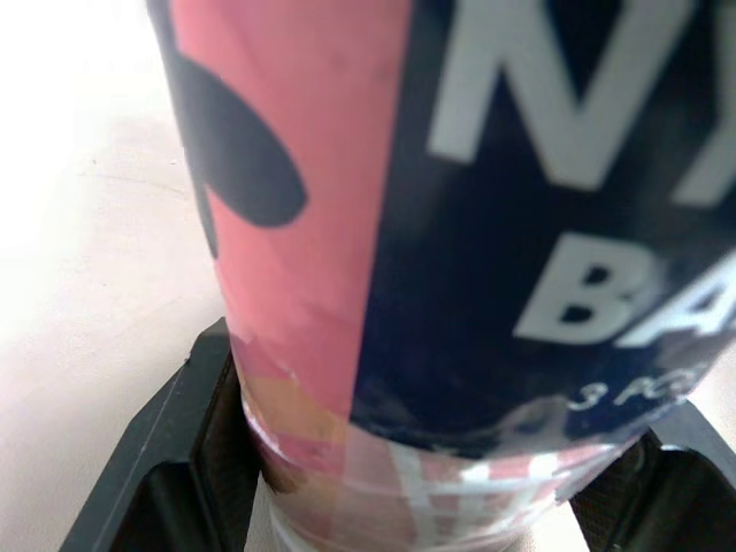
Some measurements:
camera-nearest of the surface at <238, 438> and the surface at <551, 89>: The surface at <551, 89>
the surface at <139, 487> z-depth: 56 millimetres
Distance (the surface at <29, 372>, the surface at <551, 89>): 113 millimetres
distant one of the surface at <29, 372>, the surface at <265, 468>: The surface at <29, 372>
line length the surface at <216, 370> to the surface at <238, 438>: 11 millimetres
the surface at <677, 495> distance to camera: 60 millimetres
